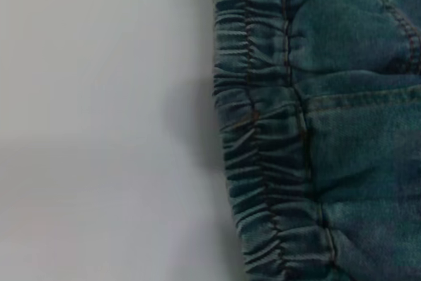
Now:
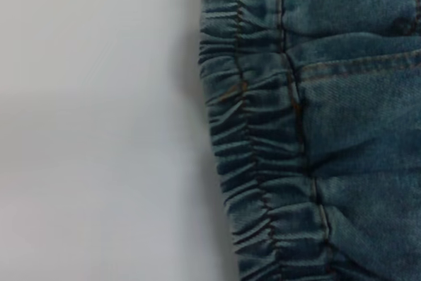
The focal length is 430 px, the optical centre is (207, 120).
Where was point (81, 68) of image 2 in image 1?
[103, 97]
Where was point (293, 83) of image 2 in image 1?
[301, 113]
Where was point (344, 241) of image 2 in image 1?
[350, 263]
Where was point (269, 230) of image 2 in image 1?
[279, 251]
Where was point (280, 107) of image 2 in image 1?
[289, 135]
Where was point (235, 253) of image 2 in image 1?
[247, 272]
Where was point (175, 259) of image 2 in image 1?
[189, 279]
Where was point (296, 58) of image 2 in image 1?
[302, 91]
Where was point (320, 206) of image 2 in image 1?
[326, 229]
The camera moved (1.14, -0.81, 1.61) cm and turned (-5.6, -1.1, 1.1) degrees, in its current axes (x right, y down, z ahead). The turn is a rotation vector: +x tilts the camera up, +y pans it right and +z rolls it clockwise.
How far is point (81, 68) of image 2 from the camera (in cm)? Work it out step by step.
In image 1: (103, 97)
Lens distortion: small
Without the rotation = (103, 97) rotated by (5.6, 1.1, -1.1) degrees = (110, 57)
Disparity in x = 110 − 81 = 29 px
Pixels from centre = 110 − 207 = -97 px
Depth = (focal length × move right − pixels from centre × move ahead) ÷ disparity = (430 × 1.14 − (-97) × 1.61) ÷ 29 = (490.2 − (-156.17)) ÷ 29 = 646.37 ÷ 29 = 22.3 cm
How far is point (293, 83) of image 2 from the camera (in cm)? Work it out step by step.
In image 1: (301, 113)
Lens distortion: small
Without the rotation = (301, 113) rotated by (5.6, 1.1, -1.1) degrees = (310, 69)
Disparity in x = 310 − 293 = 17 px
Pixels from centre = 310 − 207 = 103 px
Depth = (focal length × move right − pixels from centre × move ahead) ÷ disparity = (430 × 1.14 − 103 × 1.61) ÷ 17 = (490.2 − 165.83) ÷ 17 = 324.37 ÷ 17 = 19.1 cm
